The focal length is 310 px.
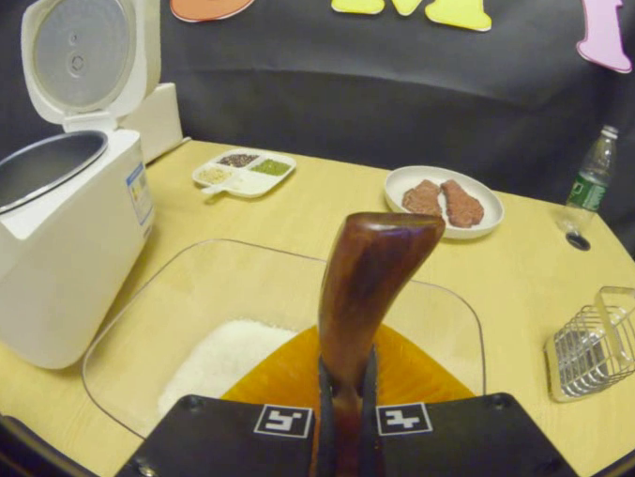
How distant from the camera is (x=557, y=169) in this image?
54.5cm

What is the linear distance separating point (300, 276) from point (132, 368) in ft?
0.710

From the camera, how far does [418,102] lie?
21.89 inches

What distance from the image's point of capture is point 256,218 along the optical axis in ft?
1.405

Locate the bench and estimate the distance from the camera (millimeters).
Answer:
(520,276), 326 millimeters

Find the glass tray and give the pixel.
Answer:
(182, 285)

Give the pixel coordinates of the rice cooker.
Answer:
[41, 257]

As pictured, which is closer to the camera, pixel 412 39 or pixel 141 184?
pixel 141 184

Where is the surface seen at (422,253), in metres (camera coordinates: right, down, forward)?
(0.029, 0.005, 0.079)

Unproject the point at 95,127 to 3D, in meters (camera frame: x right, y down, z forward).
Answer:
(-0.277, -0.140, 0.264)

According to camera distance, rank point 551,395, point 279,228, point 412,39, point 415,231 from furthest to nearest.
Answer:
1. point 412,39
2. point 279,228
3. point 551,395
4. point 415,231

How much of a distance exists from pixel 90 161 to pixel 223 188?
27.6 centimetres

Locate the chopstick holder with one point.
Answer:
(599, 342)

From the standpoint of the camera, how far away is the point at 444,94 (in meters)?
0.528

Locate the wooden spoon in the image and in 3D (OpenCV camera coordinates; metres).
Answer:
(365,290), at (0.014, 0.017, 0.085)

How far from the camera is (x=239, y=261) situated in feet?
1.158

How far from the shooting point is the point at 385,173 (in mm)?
555

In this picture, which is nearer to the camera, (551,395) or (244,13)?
(551,395)

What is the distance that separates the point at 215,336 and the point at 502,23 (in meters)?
0.796

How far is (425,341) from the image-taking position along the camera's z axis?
25.5cm

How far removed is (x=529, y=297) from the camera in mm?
294

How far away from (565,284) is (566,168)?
44.8 centimetres
